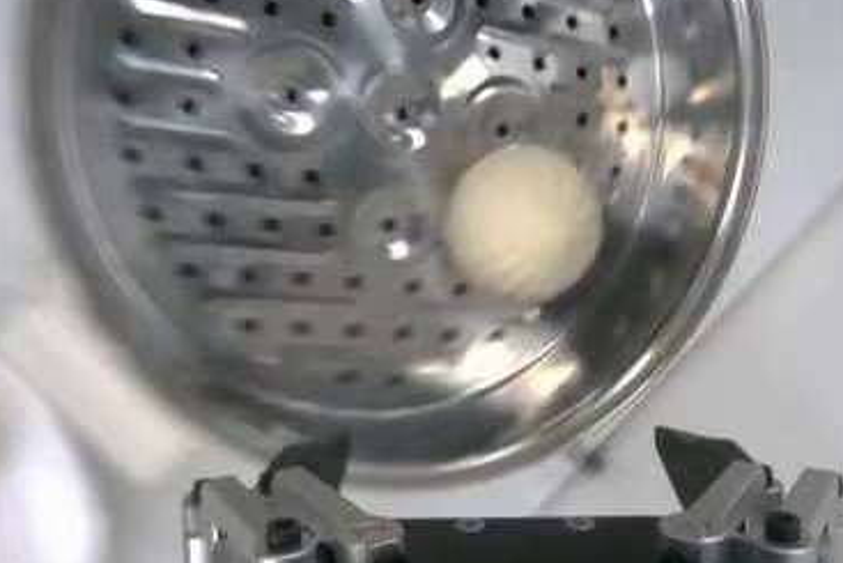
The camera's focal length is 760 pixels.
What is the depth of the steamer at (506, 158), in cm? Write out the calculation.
Physical size ≈ 28.8 cm
Edges: (37, 158), (759, 158)
Size in pixels = 759 - 37 = 722 px
Depth = focal length · physical size / size in pixels = 760 · 28.8 / 722 = 30.3 cm
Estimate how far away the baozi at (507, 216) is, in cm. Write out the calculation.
Physical size ≈ 6.9 cm
Edges: (450, 197), (598, 247)
Size in pixels = √((598 - 450)² + (247 - 197)²) = 156 px
Depth = focal length · physical size / size in pixels = 760 · 6.9 / 156 = 33.6 cm
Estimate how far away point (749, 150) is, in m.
0.33
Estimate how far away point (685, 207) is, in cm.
34.9
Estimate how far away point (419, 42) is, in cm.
34.4
